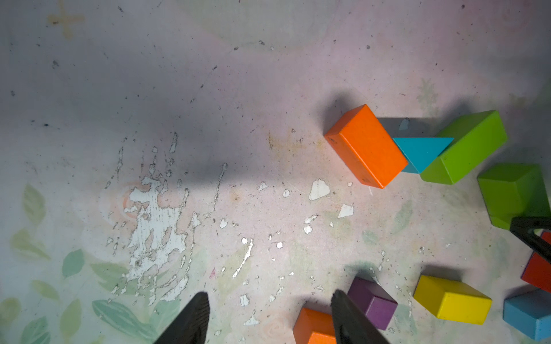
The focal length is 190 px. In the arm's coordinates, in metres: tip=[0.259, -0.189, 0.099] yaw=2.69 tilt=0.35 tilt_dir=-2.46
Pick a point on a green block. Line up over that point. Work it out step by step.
Green block: at (477, 130)
Where the gripper would land: (257, 222)
Error right in the image ≈ 0.179 m
Error up in the image ≈ 0.077 m
Image right, in the arm's axes = (cos(yaw), sin(yaw)) = (cos(2.69), sin(2.69)) = (-0.900, 0.436)
Image up, in the arm's axes = (-sin(yaw), cos(yaw)) = (-0.436, -0.900)
Move = error right × image right + error up × image up = 0.179 × (-0.900, 0.436) + 0.077 × (-0.436, -0.900) = (-0.195, 0.009) m
Target = tip + move = (0.259, -0.189) + (-0.195, 0.009) = (0.064, -0.180) m
Distance to move = √((-0.195)² + 0.009²) = 0.195 m
Already lined up (within 0.02 m)? 0.195 ≥ 0.02, so no
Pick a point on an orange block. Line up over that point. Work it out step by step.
Orange block: at (358, 138)
Where the gripper would land: (257, 222)
Error right in the image ≈ 0.076 m
Error up in the image ≈ 0.071 m
Image right, in the arm's axes = (cos(yaw), sin(yaw)) = (cos(2.69), sin(2.69)) = (-0.900, 0.436)
Image up, in the arm's axes = (-sin(yaw), cos(yaw)) = (-0.436, -0.900)
Move = error right × image right + error up × image up = 0.076 × (-0.900, 0.436) + 0.071 × (-0.436, -0.900) = (-0.099, -0.031) m
Target = tip + move = (0.259, -0.189) + (-0.099, -0.031) = (0.160, -0.220) m
Distance to move = √((-0.099)² + (-0.031)²) = 0.104 m
Already lined up (within 0.02 m)? 0.104 ≥ 0.02, so no
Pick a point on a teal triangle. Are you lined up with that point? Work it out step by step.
Teal triangle: at (422, 149)
Where the gripper would land: (257, 222)
Error right in the image ≈ 0.131 m
Error up in the image ≈ 0.062 m
Image right, in the arm's axes = (cos(yaw), sin(yaw)) = (cos(2.69), sin(2.69)) = (-0.900, 0.436)
Image up, in the arm's axes = (-sin(yaw), cos(yaw)) = (-0.436, -0.900)
Move = error right × image right + error up × image up = 0.131 × (-0.900, 0.436) + 0.062 × (-0.436, -0.900) = (-0.145, 0.001) m
Target = tip + move = (0.259, -0.189) + (-0.145, 0.001) = (0.114, -0.188) m
Distance to move = √((-0.145)² + 0.001²) = 0.145 m
Lined up (within 0.02 m)? 0.145 ≥ 0.02, so no
